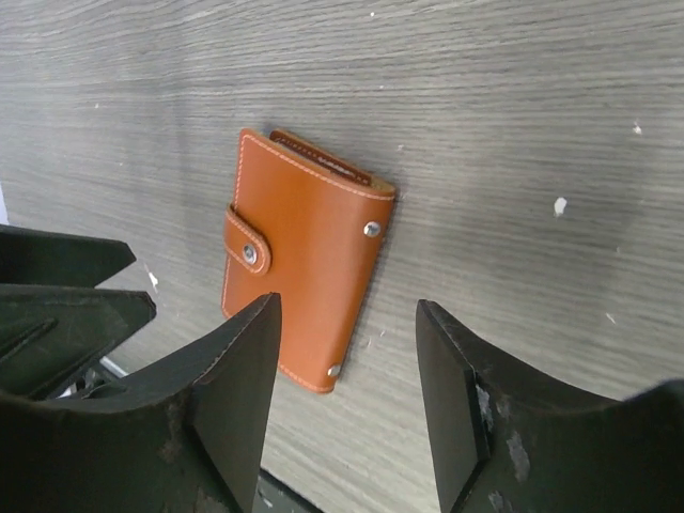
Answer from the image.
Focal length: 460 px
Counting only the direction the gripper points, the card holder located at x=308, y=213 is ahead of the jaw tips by 5.2 centimetres.
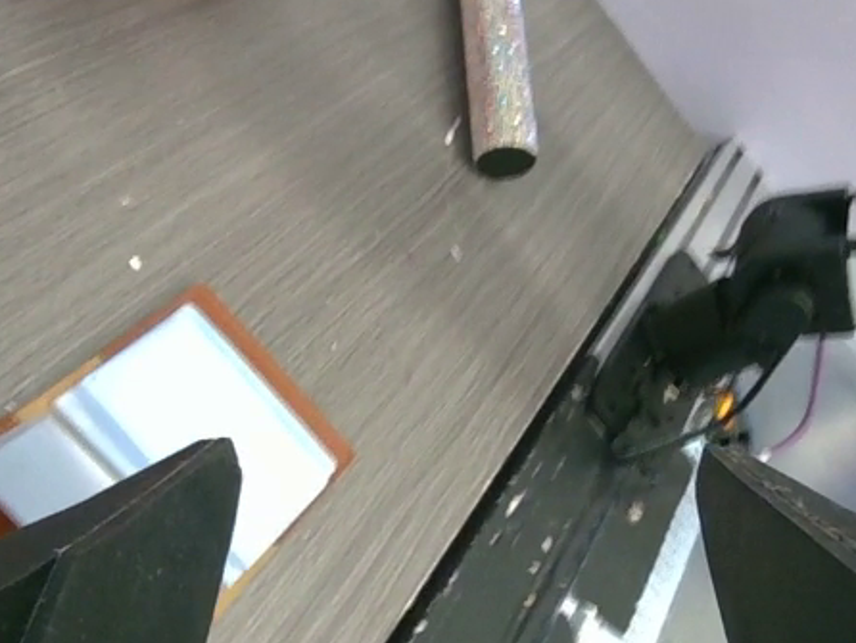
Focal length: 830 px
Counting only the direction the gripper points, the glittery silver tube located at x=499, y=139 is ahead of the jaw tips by 33.6 centimetres.
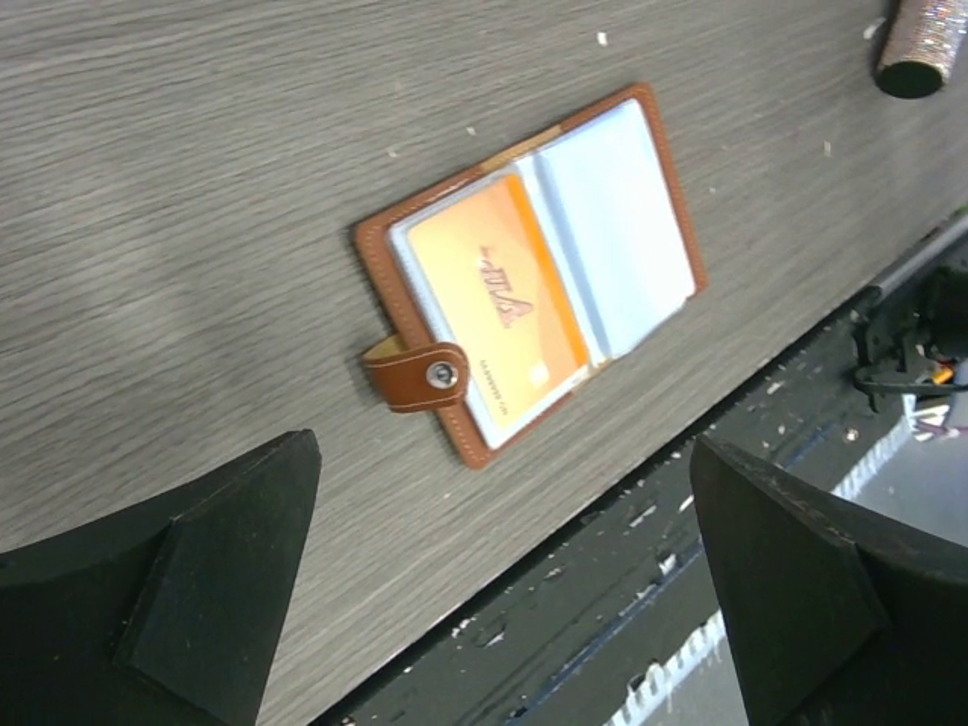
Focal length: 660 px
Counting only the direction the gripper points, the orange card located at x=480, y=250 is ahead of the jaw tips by 10.7 centimetres.
